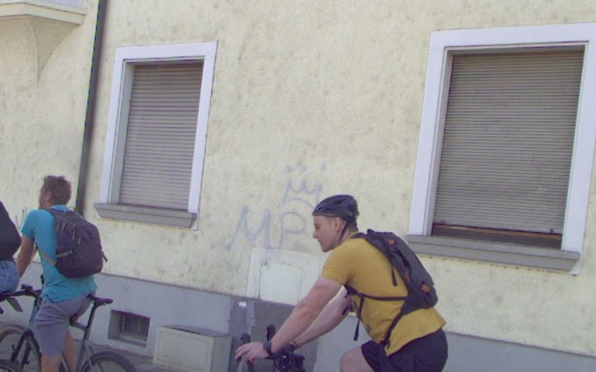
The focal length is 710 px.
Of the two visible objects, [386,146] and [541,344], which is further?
[386,146]

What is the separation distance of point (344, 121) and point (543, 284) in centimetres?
245

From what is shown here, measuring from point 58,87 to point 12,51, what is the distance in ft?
3.17

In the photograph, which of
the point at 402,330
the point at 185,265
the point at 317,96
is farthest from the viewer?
the point at 185,265

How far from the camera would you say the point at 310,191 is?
749 centimetres

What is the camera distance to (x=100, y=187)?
879cm

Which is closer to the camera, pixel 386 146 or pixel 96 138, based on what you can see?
pixel 386 146

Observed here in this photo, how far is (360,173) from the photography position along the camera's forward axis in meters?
7.25

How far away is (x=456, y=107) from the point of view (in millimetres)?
7084

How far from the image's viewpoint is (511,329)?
6.45 metres

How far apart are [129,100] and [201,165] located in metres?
1.52

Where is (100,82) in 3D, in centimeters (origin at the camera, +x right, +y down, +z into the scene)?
(-252, -127, 897)

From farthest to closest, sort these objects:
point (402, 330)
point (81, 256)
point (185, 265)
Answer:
point (185, 265) > point (81, 256) > point (402, 330)

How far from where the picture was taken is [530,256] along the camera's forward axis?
6321mm

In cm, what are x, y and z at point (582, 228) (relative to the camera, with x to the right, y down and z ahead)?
(242, 36, 630)

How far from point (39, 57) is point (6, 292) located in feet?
19.8

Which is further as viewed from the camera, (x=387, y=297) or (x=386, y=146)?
(x=386, y=146)

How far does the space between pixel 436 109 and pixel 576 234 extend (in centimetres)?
169

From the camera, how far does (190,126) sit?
847cm

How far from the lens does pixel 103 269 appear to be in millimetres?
4968

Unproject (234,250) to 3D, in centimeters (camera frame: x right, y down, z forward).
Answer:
(-71, 69, 781)

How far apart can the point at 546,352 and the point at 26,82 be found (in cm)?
729

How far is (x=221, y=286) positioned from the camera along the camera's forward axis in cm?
782
